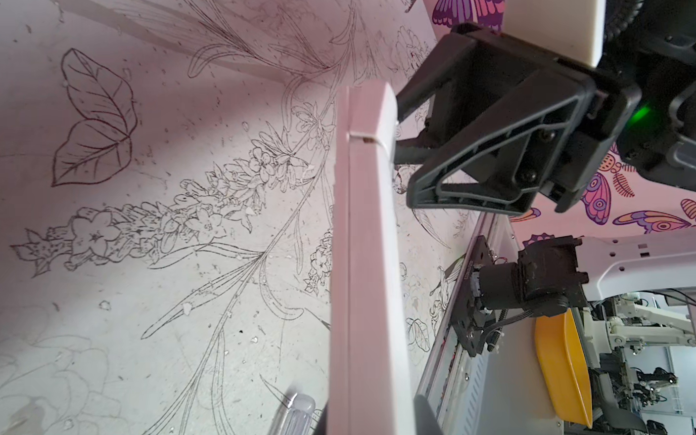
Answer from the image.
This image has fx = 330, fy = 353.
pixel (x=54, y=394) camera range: 5.8 inches
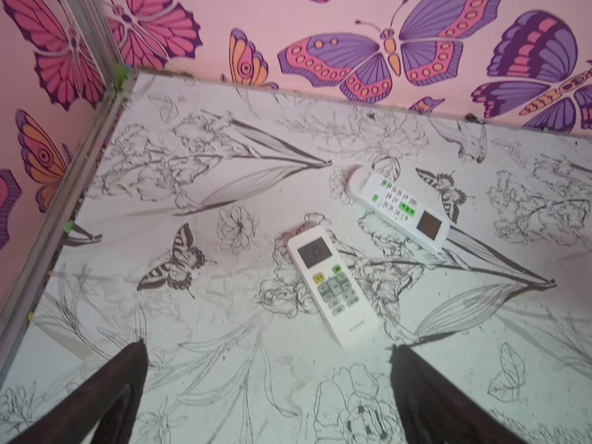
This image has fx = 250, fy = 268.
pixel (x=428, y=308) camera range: 13.3 inches
